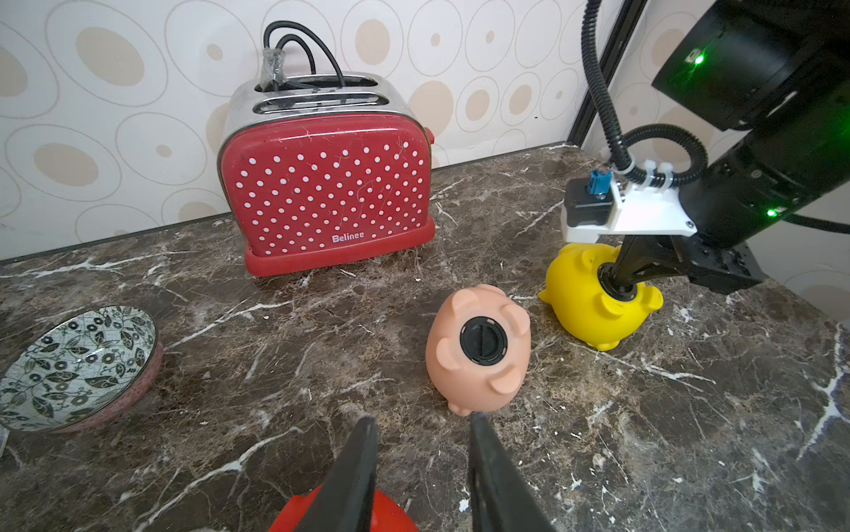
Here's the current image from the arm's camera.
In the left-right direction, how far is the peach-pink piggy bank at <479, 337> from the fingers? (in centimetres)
5.5 cm right.

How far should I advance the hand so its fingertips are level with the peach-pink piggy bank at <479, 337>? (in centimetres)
About 15.8 cm.

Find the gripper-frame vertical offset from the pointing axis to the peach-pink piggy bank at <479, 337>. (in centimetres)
9.4 cm down.

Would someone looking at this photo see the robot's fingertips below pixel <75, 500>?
No.

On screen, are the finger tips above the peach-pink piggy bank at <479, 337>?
No.

